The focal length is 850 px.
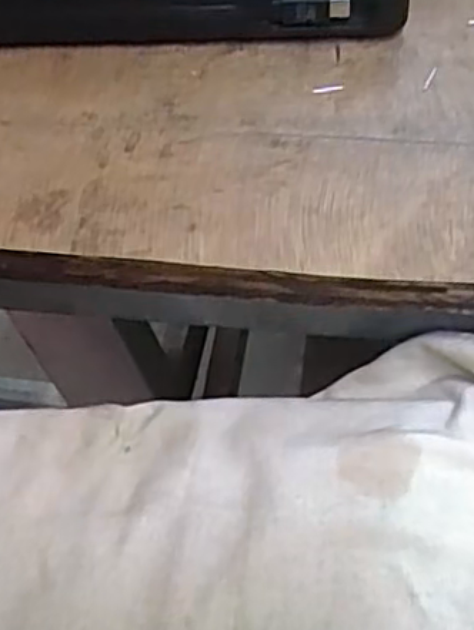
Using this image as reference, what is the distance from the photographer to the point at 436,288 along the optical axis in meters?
0.23

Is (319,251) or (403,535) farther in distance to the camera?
(319,251)

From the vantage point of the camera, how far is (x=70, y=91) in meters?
0.28

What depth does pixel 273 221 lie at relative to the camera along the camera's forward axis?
24.7 cm

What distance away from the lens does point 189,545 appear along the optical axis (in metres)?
0.22

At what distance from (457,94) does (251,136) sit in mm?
68

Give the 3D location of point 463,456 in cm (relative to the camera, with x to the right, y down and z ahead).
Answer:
(6.1, 3.8, 22.8)

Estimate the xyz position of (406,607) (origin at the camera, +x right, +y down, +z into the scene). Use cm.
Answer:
(4.0, 7.0, 20.5)

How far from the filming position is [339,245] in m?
0.24

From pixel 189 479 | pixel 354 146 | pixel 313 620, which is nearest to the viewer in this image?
pixel 313 620

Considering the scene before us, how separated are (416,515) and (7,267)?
135 mm

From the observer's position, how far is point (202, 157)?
265 mm

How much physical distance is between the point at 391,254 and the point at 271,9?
0.330 feet

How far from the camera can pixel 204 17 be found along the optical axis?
11.26 inches

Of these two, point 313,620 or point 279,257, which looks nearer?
point 313,620

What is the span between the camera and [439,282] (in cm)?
22.9

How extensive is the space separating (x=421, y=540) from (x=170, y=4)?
0.19 metres

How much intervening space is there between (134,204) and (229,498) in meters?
0.09

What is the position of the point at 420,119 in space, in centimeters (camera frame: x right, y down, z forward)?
(5.8, -6.2, 26.4)

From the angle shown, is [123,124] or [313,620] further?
[123,124]

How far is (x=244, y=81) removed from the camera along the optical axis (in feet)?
0.93

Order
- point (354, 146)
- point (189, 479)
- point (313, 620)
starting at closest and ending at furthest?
1. point (313, 620)
2. point (189, 479)
3. point (354, 146)
